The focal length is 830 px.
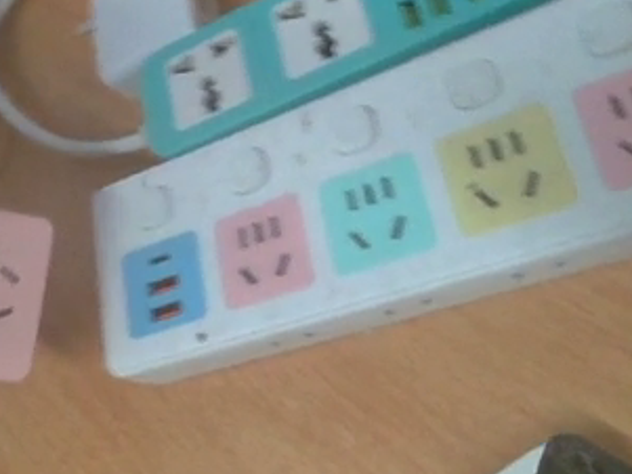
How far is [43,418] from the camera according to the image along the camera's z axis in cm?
34.7

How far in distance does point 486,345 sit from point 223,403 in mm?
99

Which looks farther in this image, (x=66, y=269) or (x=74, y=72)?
(x=74, y=72)

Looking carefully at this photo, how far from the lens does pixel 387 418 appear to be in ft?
0.940

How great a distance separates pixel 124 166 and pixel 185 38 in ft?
0.228

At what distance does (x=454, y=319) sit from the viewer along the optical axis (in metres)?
0.285

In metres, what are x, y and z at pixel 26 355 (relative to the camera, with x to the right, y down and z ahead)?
(-0.102, 0.042, 0.282)

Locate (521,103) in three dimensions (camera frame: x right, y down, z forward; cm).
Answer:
(6.2, -4.1, 26.3)

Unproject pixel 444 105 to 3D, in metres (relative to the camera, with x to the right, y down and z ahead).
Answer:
(0.040, -0.042, 0.273)

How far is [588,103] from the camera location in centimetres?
25.4

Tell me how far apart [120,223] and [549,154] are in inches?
6.20

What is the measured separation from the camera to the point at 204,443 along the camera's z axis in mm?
312

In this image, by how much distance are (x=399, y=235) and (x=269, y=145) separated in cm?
6.0

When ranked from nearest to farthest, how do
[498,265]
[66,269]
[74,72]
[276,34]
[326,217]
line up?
[498,265] < [326,217] < [276,34] < [66,269] < [74,72]

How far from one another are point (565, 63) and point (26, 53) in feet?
0.905

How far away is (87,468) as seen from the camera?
0.331 m

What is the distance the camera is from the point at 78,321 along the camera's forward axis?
0.352 metres

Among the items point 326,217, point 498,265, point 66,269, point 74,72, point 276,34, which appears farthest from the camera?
point 74,72

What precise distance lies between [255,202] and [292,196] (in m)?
0.015

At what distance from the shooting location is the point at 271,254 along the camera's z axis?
285 millimetres

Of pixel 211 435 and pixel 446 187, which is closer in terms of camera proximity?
pixel 446 187

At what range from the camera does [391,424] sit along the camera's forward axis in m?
0.285
